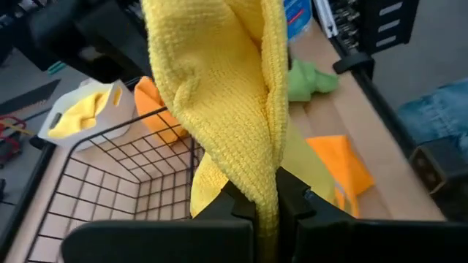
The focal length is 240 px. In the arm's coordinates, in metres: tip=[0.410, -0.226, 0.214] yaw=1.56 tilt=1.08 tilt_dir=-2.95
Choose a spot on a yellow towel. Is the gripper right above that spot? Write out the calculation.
Yellow towel: at (216, 39)
Going straight down, the gripper lands at: (257, 175)
Gap right in the image ≈ 0.003 m
Gap up in the image ≈ 0.025 m
Image right, in the arm's axes = (cos(yaw), sin(yaw)) = (cos(1.56), sin(1.56)) = (0.011, 1.000)
Image up, in the arm's axes = (-sin(yaw), cos(yaw)) = (-1.000, 0.011)
Move = gap right × image right + gap up × image up = 0.003 × (0.011, 1.000) + 0.025 × (-1.000, 0.011) = (-0.025, 0.003) m
Goal = tip + move = (0.410, -0.226) + (-0.025, 0.003) = (0.385, -0.223) m
Length of the move = √((-0.025)² + 0.003²) = 0.025 m
Lined up (within 0.02 m)? 0.025 ≥ 0.02, so no
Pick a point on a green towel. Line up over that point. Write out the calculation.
Green towel: at (309, 81)
Going straight down, the gripper lands at: (257, 175)
Gap right in the image ≈ 0.052 m
Gap up in the image ≈ 0.254 m
Image right, in the arm's axes = (cos(yaw), sin(yaw)) = (cos(1.56), sin(1.56)) = (0.011, 1.000)
Image up, in the arm's axes = (-sin(yaw), cos(yaw)) = (-1.000, 0.011)
Move = gap right × image right + gap up × image up = 0.052 × (0.011, 1.000) + 0.254 × (-1.000, 0.011) = (-0.253, 0.055) m
Goal = tip + move = (0.410, -0.226) + (-0.253, 0.055) = (0.157, -0.171) m
Length of the move = √((-0.253)² + 0.055²) = 0.259 m
Lined up already (within 0.02 m)? 0.259 ≥ 0.02, so no
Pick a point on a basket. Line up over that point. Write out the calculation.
Basket: at (124, 182)
Going straight down, the gripper lands at: (257, 175)
Gap right in the image ≈ -0.324 m
Gap up in the image ≈ 0.167 m, ignoring height (the point only appears below the landing spot because of the viewpoint)
Image right, in the arm's axes = (cos(yaw), sin(yaw)) = (cos(1.56), sin(1.56)) = (0.011, 1.000)
Image up, in the arm's axes = (-sin(yaw), cos(yaw)) = (-1.000, 0.011)
Move = gap right × image right + gap up × image up = -0.324 × (0.011, 1.000) + 0.167 × (-1.000, 0.011) = (-0.171, -0.322) m
Goal = tip + move = (0.410, -0.226) + (-0.171, -0.322) = (0.239, -0.548) m
Length of the move = √((-0.171)² + (-0.322)²) = 0.365 m
Lined up already (within 0.02 m)? 0.365 ≥ 0.02, so no
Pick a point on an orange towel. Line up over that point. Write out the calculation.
Orange towel: at (148, 101)
Going straight down, the gripper lands at: (257, 175)
Gap right in the image ≈ -0.219 m
Gap up in the image ≈ 0.255 m
Image right, in the arm's axes = (cos(yaw), sin(yaw)) = (cos(1.56), sin(1.56)) = (0.011, 1.000)
Image up, in the arm's axes = (-sin(yaw), cos(yaw)) = (-1.000, 0.011)
Move = gap right × image right + gap up × image up = -0.219 × (0.011, 1.000) + 0.255 × (-1.000, 0.011) = (-0.257, -0.216) m
Goal = tip + move = (0.410, -0.226) + (-0.257, -0.216) = (0.153, -0.442) m
Length of the move = √((-0.257)² + (-0.216)²) = 0.336 m
Lined up already (within 0.02 m)? 0.336 ≥ 0.02, so no
